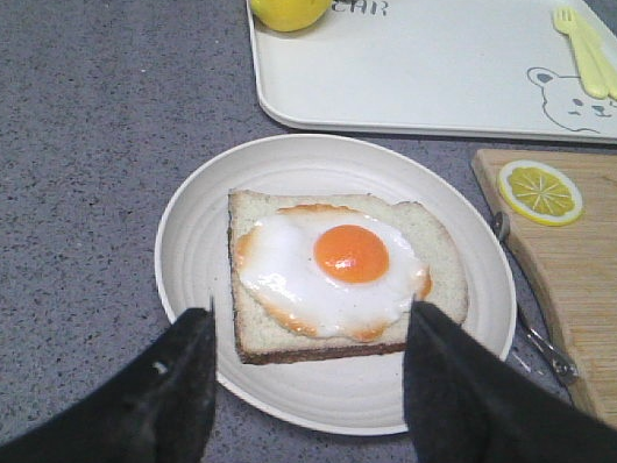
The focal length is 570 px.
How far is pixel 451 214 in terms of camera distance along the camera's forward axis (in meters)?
0.362

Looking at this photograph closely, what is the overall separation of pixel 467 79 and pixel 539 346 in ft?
0.865

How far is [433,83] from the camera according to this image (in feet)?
1.605

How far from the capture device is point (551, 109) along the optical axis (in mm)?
493

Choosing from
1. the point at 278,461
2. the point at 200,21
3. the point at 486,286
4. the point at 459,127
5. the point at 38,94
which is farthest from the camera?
the point at 200,21

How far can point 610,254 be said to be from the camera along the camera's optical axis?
0.371m

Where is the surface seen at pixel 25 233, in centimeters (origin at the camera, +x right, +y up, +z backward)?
(-15.8, -0.1, -32.1)

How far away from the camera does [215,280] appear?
0.320 meters

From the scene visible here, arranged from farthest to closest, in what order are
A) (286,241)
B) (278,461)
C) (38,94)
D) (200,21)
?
1. (200,21)
2. (38,94)
3. (286,241)
4. (278,461)

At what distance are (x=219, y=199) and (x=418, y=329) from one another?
255mm

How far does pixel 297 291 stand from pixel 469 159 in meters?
0.206

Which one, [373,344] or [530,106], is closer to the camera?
[373,344]

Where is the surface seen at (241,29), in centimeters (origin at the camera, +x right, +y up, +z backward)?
(-5.9, 17.7, -49.4)

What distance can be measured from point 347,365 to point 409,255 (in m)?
0.074

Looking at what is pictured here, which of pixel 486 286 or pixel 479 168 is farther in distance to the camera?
pixel 479 168

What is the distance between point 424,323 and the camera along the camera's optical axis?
0.106m

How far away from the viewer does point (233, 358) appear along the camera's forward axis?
289 millimetres

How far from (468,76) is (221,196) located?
0.907 ft

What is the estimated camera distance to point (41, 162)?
1.169 feet

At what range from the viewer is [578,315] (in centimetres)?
33.3

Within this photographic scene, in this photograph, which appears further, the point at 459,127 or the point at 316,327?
the point at 459,127

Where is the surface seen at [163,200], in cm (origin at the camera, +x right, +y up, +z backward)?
(-9.0, 1.9, -35.5)
